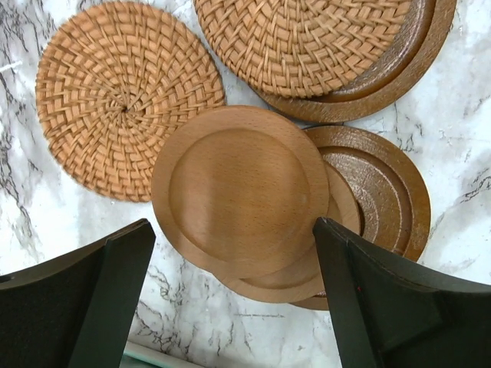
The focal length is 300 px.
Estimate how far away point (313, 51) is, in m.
0.14
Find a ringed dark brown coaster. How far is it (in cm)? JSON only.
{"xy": [384, 179], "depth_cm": 16.0}
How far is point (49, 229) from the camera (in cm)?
19.3
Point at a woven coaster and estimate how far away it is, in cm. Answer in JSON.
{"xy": [125, 74], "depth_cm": 16.0}
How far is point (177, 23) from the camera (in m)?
0.15
